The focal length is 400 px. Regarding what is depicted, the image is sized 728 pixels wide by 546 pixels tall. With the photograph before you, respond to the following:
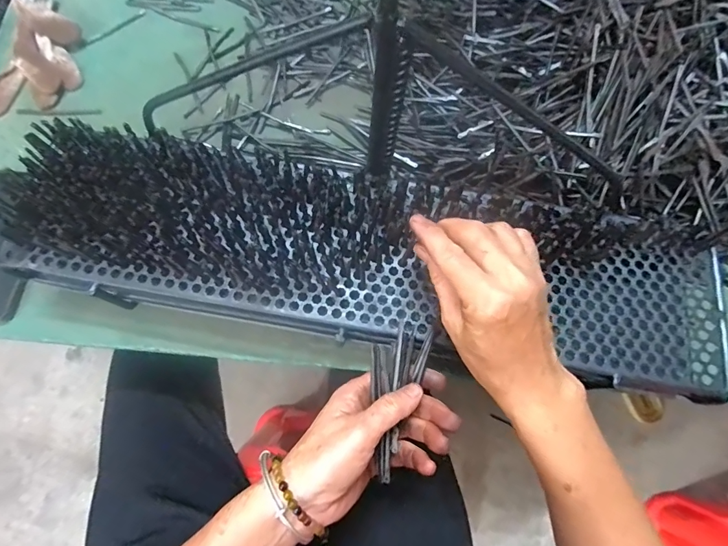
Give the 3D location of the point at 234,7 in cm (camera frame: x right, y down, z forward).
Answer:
(-17.3, -35.3, 52.6)

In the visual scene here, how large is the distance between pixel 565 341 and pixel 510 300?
126 mm

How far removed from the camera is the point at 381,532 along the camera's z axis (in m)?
0.392

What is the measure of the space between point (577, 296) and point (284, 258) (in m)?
0.246

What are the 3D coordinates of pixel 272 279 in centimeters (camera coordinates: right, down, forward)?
(-7.7, 0.5, 33.5)

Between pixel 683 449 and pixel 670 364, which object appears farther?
pixel 683 449

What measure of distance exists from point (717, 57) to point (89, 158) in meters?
0.576

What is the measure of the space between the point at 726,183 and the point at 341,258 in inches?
16.18

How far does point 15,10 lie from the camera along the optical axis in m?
0.491

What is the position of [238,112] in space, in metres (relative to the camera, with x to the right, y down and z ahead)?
(-0.151, -0.193, 0.477)

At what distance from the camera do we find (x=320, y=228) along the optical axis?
0.343 metres

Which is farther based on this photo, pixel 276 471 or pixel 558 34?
pixel 558 34

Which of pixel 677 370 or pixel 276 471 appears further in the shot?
pixel 677 370

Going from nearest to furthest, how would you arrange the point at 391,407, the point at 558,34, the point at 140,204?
the point at 391,407 → the point at 140,204 → the point at 558,34

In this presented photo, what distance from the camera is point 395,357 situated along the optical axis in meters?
0.314

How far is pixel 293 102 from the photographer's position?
0.483 meters

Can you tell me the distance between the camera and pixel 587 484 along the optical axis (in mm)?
245

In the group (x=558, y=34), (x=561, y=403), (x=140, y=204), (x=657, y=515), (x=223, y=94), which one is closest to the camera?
(x=561, y=403)

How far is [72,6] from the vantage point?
0.519 metres

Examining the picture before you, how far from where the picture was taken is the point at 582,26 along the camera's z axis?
1.298 ft

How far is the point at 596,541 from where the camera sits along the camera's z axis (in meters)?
0.244

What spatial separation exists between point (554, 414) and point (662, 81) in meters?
0.338

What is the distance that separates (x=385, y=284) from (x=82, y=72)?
0.475 meters
